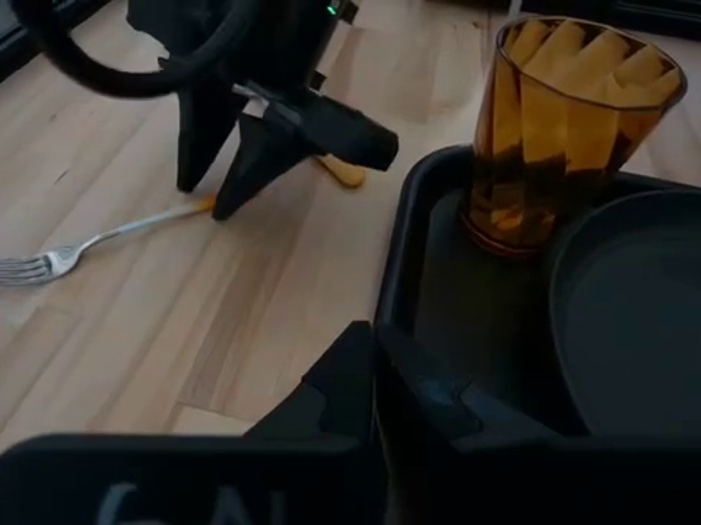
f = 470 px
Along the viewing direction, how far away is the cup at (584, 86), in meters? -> 0.264 meters
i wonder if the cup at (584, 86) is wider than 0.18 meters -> No
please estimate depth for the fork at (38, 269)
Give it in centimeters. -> 26.4 centimeters
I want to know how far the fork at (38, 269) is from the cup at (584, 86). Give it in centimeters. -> 32.4 centimeters
